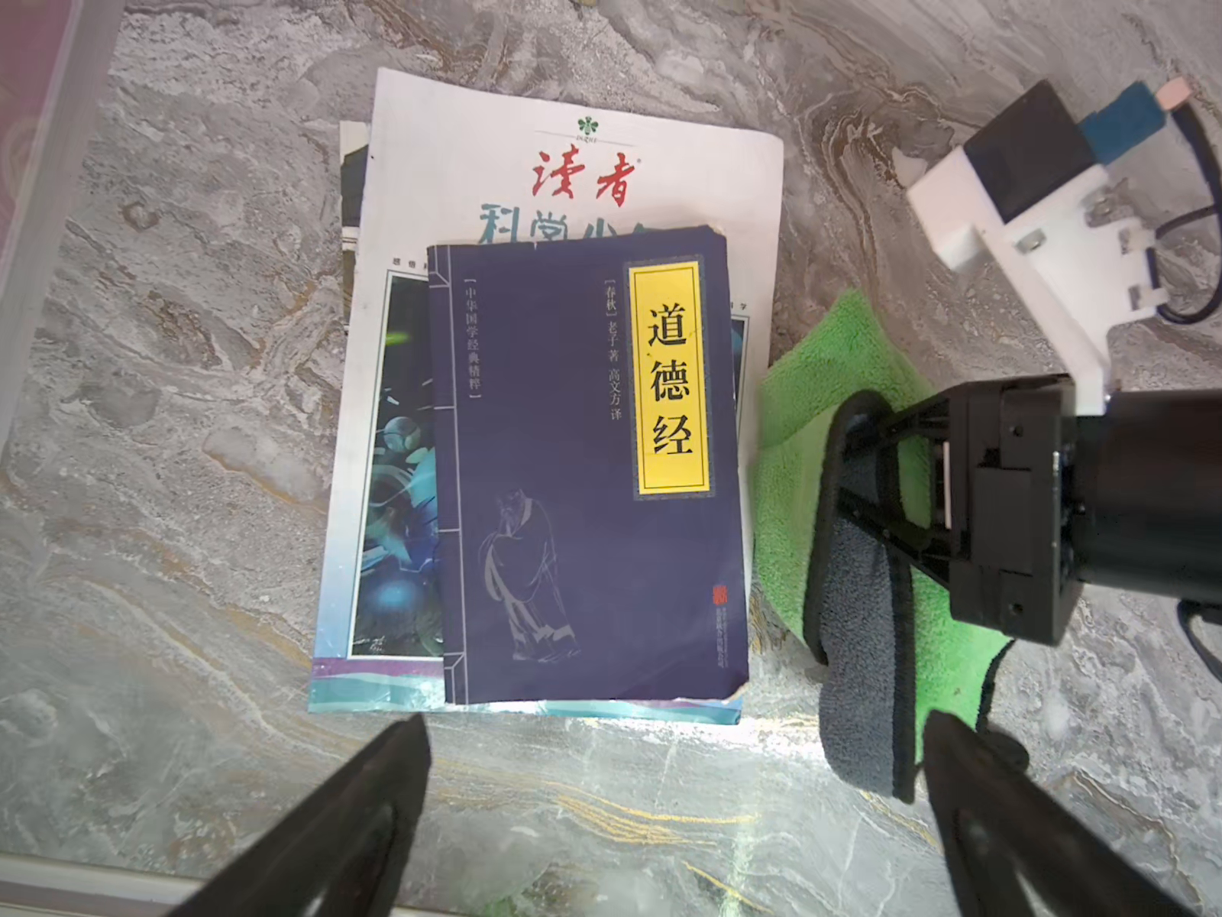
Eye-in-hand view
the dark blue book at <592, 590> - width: 5 inches
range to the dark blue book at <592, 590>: 9 inches
